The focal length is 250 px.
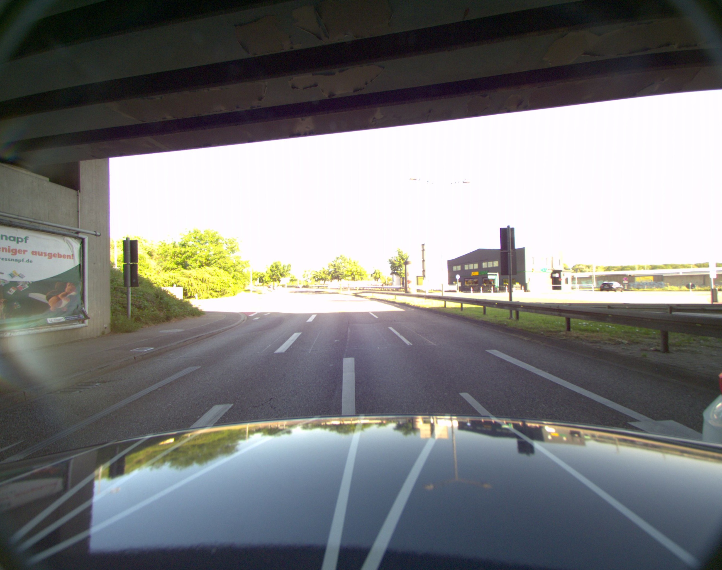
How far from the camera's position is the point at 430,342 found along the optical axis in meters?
7.39

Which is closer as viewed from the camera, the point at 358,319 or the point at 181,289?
the point at 358,319

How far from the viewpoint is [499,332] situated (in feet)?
26.2

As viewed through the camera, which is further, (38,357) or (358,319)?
(358,319)

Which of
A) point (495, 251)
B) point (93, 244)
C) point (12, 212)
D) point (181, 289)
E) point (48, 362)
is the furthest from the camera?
point (495, 251)

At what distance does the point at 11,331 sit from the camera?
237 inches

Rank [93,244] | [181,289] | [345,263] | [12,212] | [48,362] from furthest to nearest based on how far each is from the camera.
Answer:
[345,263]
[181,289]
[93,244]
[12,212]
[48,362]

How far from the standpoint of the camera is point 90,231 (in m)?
7.88

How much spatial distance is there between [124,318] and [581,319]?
14702 mm

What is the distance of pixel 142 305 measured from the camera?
1148 cm

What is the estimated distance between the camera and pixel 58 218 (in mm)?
7073

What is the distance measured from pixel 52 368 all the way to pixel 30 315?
2208 millimetres

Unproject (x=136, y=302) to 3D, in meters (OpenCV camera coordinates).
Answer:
(-10.00, 0.65, 11.20)

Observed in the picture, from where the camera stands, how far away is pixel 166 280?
133 feet

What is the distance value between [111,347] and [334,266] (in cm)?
5239

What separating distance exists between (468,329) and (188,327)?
37.4ft

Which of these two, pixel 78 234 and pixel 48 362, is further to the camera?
pixel 78 234

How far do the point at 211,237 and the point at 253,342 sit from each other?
53.7 metres

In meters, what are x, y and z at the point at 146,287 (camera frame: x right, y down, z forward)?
(-12.20, -0.02, 14.35)

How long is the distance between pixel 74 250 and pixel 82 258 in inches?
12.1

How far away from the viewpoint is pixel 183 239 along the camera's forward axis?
51219 millimetres

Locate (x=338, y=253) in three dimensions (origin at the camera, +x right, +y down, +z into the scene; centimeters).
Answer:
(-576, -841, 6233)

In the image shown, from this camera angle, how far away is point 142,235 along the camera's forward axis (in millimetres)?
71183
